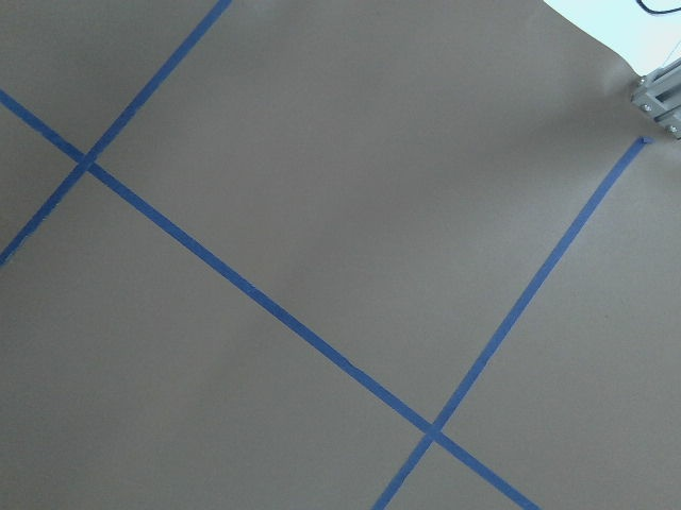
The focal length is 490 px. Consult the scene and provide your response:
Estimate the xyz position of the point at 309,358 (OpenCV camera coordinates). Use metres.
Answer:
(-0.029, 0.091, 0.448)

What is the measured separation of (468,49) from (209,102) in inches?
10.02

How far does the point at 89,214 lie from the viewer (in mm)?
444

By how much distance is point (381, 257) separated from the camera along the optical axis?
460 mm

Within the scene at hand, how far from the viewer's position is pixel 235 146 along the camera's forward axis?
0.459 metres

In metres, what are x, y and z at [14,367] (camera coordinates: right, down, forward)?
(-0.284, 0.095, 0.429)

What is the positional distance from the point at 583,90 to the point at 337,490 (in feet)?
1.461

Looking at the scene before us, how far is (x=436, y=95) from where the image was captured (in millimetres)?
476

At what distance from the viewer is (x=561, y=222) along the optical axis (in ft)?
1.557

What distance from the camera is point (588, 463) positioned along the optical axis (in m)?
0.458

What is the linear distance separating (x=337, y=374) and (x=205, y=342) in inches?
4.79

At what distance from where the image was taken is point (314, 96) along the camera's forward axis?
18.42 inches

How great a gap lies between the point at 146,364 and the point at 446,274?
283 millimetres

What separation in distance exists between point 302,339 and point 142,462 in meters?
0.174

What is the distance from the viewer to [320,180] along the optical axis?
1.516 feet

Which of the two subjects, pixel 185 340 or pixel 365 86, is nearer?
pixel 185 340

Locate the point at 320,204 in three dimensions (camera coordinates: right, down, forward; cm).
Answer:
(-1.9, -5.0, 46.0)

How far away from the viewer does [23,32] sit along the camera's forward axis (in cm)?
45.4

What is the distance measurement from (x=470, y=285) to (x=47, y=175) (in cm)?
39.9
